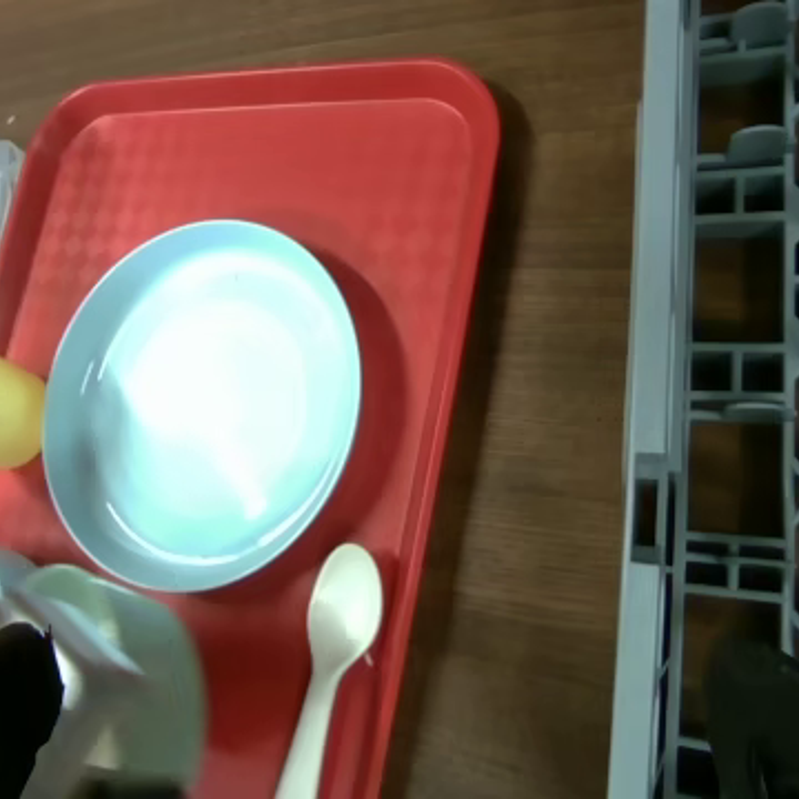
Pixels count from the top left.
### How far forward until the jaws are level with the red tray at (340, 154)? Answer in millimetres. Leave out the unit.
318

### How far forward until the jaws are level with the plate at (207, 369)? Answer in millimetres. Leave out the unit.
272

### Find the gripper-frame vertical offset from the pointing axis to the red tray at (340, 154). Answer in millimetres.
31 up

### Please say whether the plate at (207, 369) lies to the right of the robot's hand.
nope

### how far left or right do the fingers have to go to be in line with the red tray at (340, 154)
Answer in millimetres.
20 to the left

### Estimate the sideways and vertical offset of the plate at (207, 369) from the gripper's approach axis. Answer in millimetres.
88 to the left / 70 down

